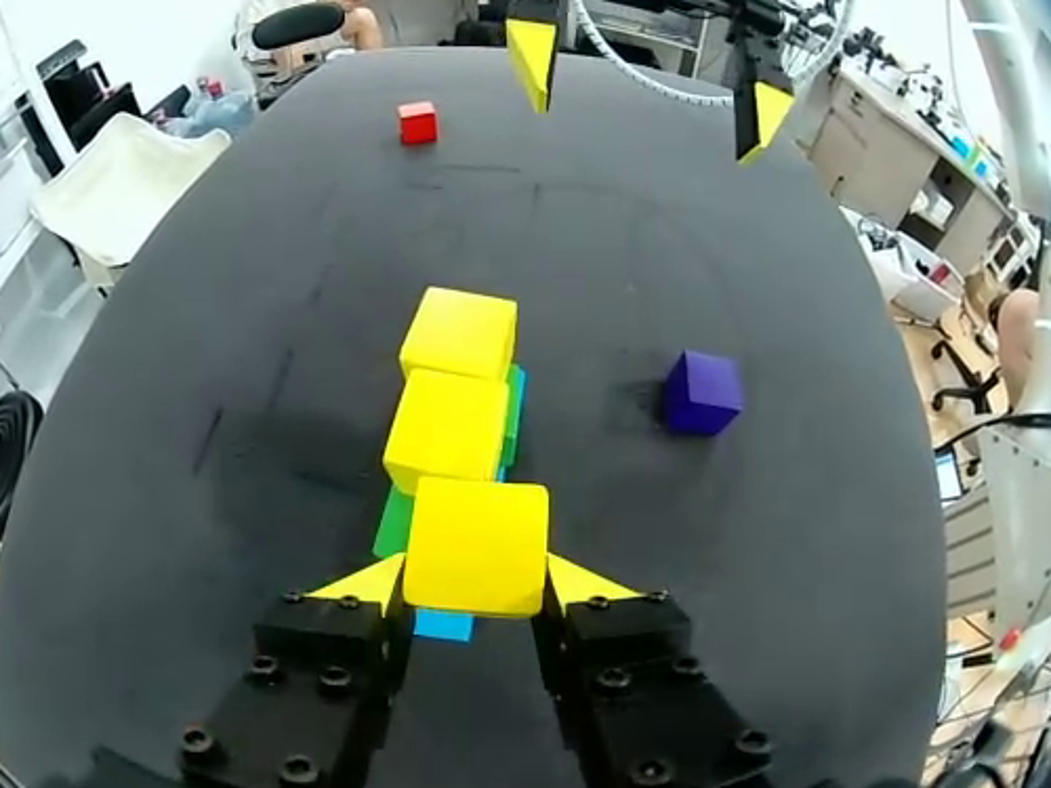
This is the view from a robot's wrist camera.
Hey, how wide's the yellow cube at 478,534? around 3.1 cm
